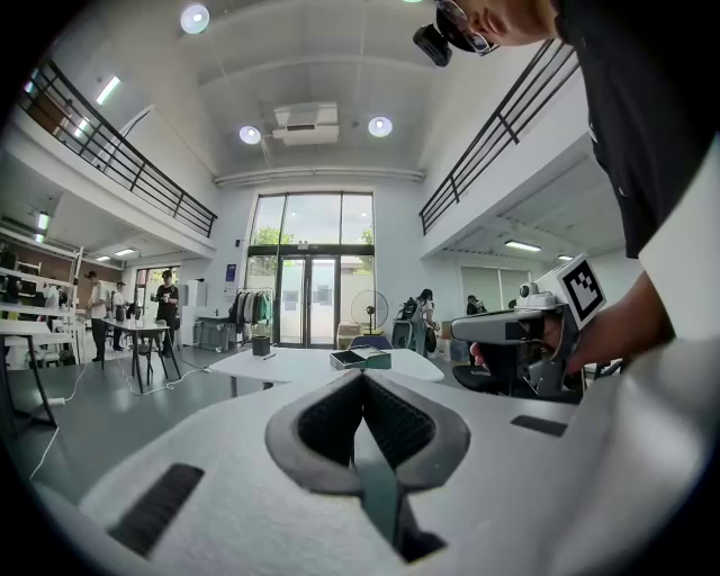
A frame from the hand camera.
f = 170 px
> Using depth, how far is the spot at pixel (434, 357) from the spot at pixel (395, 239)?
Approximately 3.09m.
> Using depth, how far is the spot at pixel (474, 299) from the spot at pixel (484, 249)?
Approximately 1.75m.
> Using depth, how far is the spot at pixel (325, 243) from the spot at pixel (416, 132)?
Approximately 4.05m.
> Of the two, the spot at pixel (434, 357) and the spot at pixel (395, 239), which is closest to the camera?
The spot at pixel (434, 357).
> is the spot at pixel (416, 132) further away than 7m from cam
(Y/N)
N
